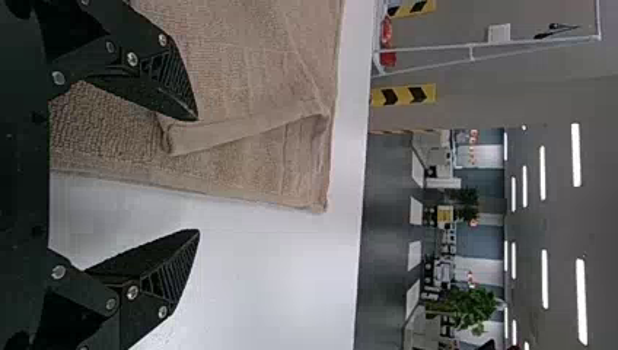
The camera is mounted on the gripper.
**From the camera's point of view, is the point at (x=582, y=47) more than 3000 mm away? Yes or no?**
no

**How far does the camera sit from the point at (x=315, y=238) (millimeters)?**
426 mm

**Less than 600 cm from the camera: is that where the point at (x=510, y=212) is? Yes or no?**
no

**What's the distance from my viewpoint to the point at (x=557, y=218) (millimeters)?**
6238 mm

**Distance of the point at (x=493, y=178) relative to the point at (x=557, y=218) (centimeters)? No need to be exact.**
773 cm

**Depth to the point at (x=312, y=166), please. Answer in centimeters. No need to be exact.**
38 cm

